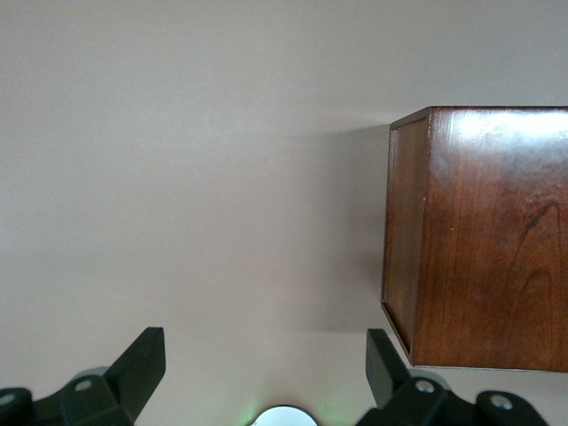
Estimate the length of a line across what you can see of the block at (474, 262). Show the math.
Physical size ≈ 33.7 cm
Endpoints: (474, 107), (474, 366)
Size in pixels = 366 − 107 = 259 px
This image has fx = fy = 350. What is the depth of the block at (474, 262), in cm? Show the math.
Depth = focal length × physical size / size in pixels = 350 × 33.7 / 259 = 45.5 cm
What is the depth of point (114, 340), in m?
0.724
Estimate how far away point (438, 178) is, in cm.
42.4
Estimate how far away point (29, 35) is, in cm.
63.6
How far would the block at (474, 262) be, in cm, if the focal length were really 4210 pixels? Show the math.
Depth = focal length × physical size / size in pixels = 4210 × 33.7 / 259 = 547.8 cm
